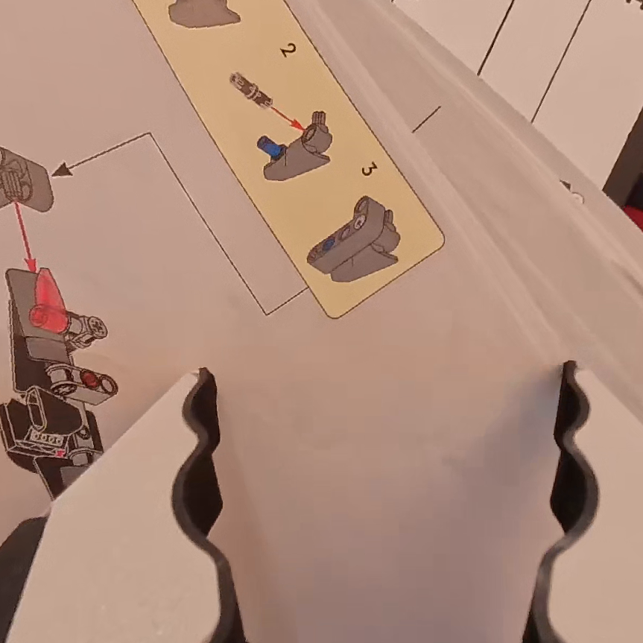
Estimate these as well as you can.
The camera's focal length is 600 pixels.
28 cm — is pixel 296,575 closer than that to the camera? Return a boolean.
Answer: true
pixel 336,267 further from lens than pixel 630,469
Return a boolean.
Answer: true
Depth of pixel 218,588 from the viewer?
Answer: ~7.3 cm
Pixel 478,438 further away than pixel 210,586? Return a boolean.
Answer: true
